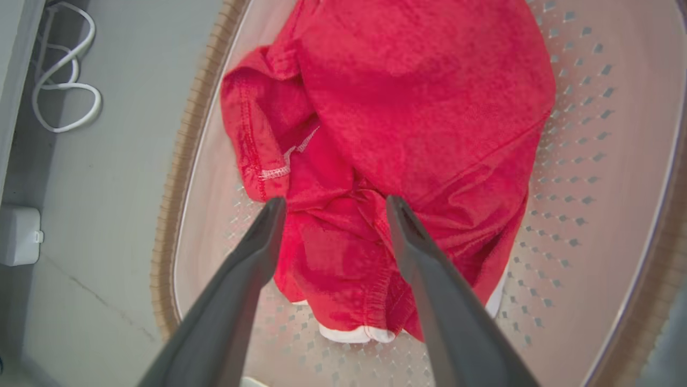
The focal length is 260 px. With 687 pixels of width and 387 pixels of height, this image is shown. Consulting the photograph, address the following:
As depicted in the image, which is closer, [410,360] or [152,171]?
[410,360]

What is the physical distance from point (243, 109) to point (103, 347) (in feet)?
1.615

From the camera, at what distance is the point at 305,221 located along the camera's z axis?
0.702 feet

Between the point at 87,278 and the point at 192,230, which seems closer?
the point at 192,230

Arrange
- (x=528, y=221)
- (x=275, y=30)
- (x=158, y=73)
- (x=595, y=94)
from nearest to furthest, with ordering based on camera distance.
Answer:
1. (x=595, y=94)
2. (x=528, y=221)
3. (x=275, y=30)
4. (x=158, y=73)

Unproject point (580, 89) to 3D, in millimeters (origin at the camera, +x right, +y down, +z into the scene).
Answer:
(137, -55, 146)

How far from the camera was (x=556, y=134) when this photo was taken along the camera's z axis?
0.535ft

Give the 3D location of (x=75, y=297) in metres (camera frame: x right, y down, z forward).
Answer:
(-0.444, 0.187, 0.409)

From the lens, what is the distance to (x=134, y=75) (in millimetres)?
376

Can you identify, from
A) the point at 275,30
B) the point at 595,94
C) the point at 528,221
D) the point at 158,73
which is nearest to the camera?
the point at 595,94

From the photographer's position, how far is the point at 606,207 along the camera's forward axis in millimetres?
123

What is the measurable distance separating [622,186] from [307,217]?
18.9 cm

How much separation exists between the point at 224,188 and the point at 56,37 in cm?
50.3

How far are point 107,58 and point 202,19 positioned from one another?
0.592 feet

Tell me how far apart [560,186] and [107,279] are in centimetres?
56.9

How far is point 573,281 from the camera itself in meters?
0.127

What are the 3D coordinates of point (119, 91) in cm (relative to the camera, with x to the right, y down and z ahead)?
(-33.8, -14.2, 38.3)

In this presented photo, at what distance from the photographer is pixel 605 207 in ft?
0.403

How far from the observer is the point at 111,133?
0.386m

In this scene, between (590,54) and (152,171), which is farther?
(152,171)

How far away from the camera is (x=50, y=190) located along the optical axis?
1.378ft

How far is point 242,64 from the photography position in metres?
0.175

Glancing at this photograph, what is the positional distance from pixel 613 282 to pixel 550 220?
51 mm
